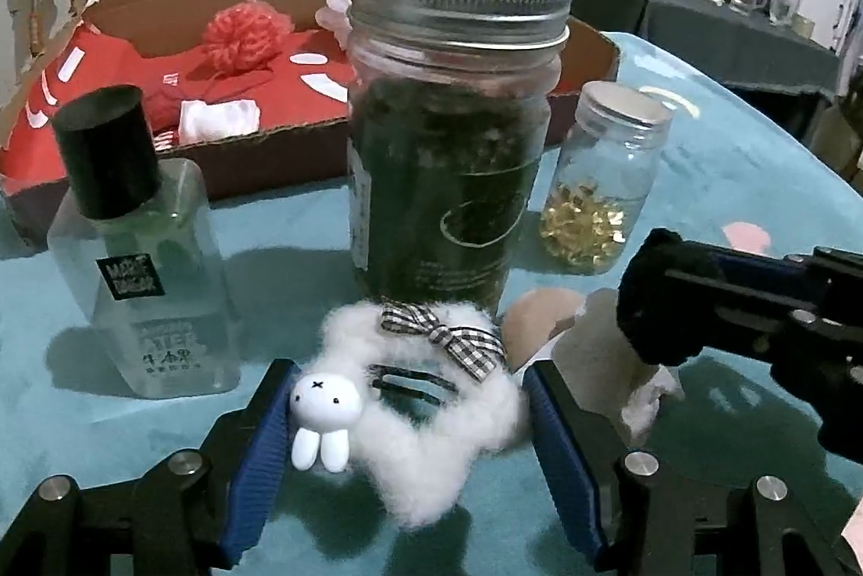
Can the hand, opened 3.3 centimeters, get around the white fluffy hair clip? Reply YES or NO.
NO
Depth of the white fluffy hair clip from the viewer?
It's about 11.5 centimeters away.
